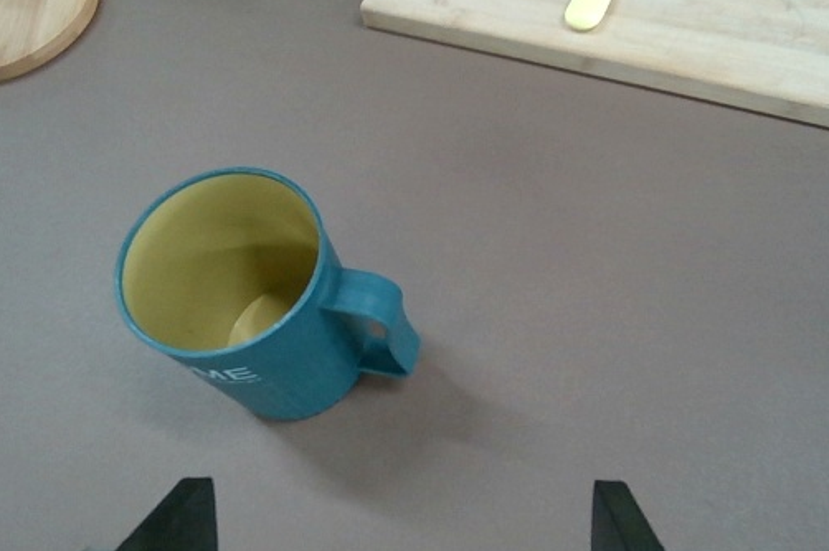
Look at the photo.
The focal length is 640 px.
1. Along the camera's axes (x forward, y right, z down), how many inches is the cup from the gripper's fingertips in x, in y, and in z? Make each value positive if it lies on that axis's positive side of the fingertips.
(5.8, -3.6, -2.3)
